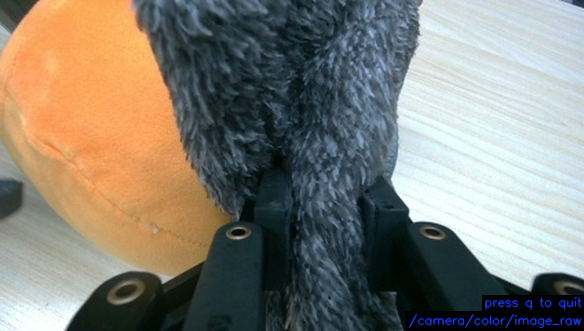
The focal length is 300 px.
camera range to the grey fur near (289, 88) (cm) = 8.4
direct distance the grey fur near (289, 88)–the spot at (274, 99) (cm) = 0.6
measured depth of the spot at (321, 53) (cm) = 8.1
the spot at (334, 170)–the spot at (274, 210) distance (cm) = 1.9
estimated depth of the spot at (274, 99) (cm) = 8.3
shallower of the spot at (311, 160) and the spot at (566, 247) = spot at (311, 160)
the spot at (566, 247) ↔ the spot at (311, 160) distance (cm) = 20.8
